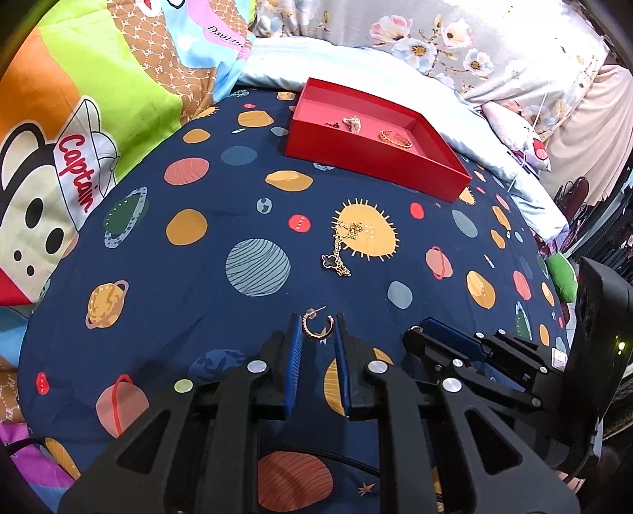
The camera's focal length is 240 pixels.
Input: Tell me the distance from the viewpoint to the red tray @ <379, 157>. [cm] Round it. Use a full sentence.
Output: From where the picture was taken, the red tray @ <379, 157> is about 26 cm away.
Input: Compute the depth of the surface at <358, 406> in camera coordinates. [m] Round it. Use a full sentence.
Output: Along the camera's viewing axis, the surface at <358, 406> is 0.06 m out.
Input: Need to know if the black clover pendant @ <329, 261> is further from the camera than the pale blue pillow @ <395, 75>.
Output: no
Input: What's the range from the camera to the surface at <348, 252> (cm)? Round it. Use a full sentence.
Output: The depth of the surface at <348, 252> is 20 cm.
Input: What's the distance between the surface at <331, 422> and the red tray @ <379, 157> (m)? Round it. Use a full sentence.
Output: The segment joining the surface at <331, 422> and the red tray @ <379, 157> has a length of 0.26 m.
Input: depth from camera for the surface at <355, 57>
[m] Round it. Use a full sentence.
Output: Measured from the camera, the surface at <355, 57> is 0.78 m away.
